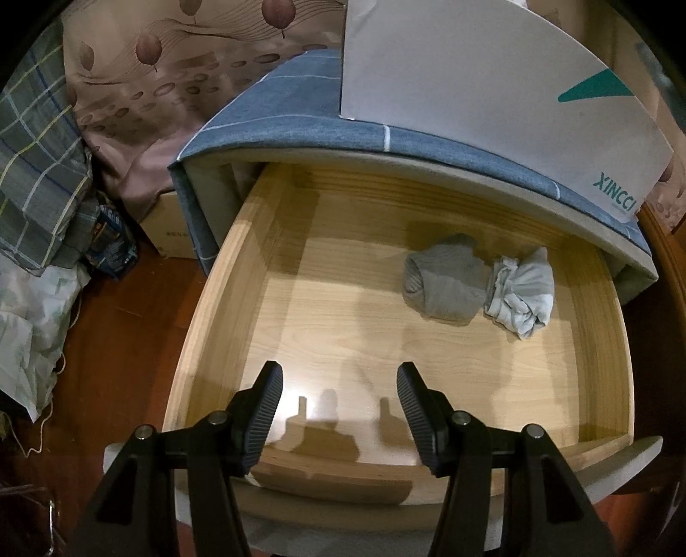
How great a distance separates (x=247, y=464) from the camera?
64 mm

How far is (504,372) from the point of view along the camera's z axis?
0.207 metres

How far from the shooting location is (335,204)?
28.8 cm

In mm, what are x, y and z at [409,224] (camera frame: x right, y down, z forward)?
(79, -79, 282)

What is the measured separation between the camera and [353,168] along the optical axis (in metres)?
0.133

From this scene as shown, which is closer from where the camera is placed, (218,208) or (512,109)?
(512,109)

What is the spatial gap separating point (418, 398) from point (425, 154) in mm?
120

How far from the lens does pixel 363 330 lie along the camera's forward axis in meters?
0.222

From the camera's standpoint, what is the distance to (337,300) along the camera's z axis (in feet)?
0.767

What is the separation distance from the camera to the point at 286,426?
0.181 metres

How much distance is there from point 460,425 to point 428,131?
6.36 inches

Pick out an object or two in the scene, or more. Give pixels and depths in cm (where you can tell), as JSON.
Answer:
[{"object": "pale wooden drawer", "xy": [275, 240], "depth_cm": 24.9}, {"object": "white box", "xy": [472, 77]}, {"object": "grey underwear roll", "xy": [442, 279], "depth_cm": 20.7}, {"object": "cardboard box", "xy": [167, 227], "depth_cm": 50.8}]

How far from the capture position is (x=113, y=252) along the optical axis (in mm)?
526

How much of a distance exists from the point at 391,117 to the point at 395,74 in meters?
0.030

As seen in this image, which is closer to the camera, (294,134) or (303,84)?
(294,134)

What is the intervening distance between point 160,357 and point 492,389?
62.9cm

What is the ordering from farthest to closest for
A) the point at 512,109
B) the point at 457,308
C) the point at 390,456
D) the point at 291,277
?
the point at 291,277
the point at 457,308
the point at 390,456
the point at 512,109

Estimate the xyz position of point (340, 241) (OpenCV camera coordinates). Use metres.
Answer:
(0.001, -0.054, 0.264)
